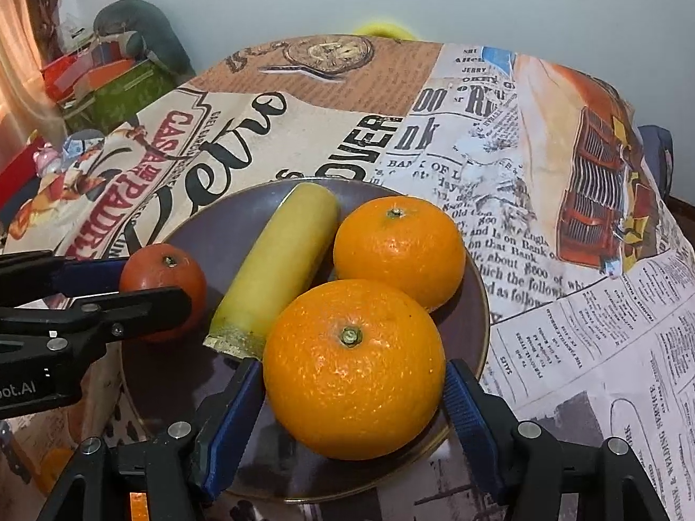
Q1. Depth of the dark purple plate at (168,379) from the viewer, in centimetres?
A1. The camera is separated from the dark purple plate at (168,379) by 14.2 cm.

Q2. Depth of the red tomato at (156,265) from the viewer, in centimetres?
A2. The camera is separated from the red tomato at (156,265) by 13.1 cm.

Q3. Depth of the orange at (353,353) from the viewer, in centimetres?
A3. The camera is separated from the orange at (353,353) by 9.6 cm.

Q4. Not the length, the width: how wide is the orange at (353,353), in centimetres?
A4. The real-world width of the orange at (353,353) is close to 6.0 cm.

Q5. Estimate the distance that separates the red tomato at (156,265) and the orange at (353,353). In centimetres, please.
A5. In the real scene, the red tomato at (156,265) and the orange at (353,353) are separated by 10.1 cm, point to point.

